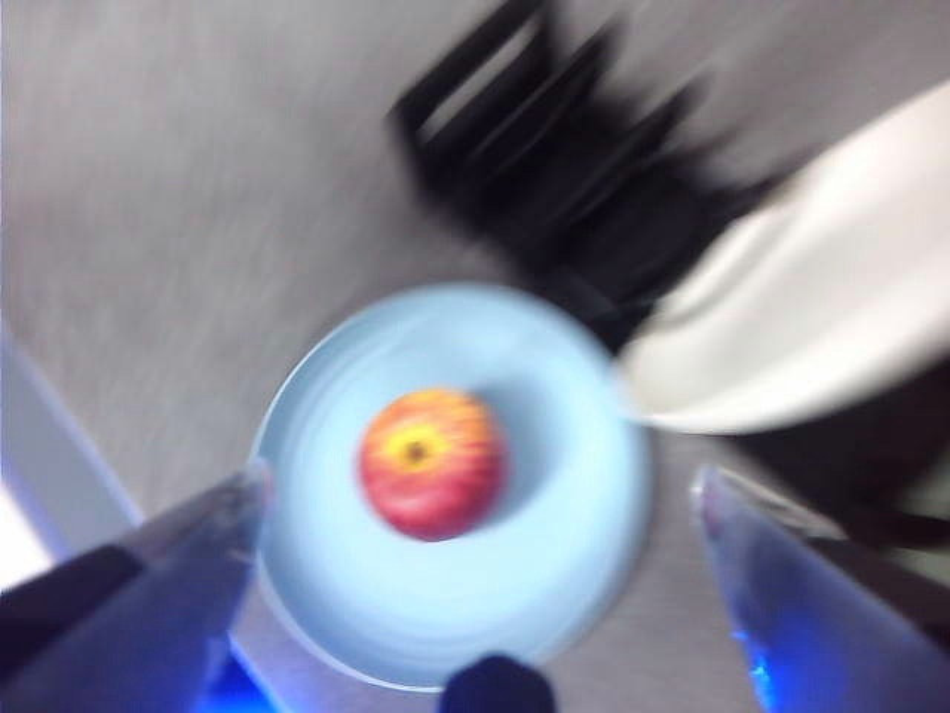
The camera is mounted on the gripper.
(1) For a straight-on approach to the plate located at (578, 522), what lateral and vertical repositioning does the gripper need first?
Solution: Right 0.046 m, down 0.127 m.
(2) Still short of the plate located at (578, 522) after the jaws advance 0.3 m straight ahead? Reply YES or NO.
Solution: NO.
(3) From the jaws, how far left or right is the apple located at (431, 461)?
Solution: Left 0.024 m.
(4) How deep is the apple located at (431, 461) relative to the fingertips, in the gripper's pointing direction?
Solution: Approx. 0.138 m.
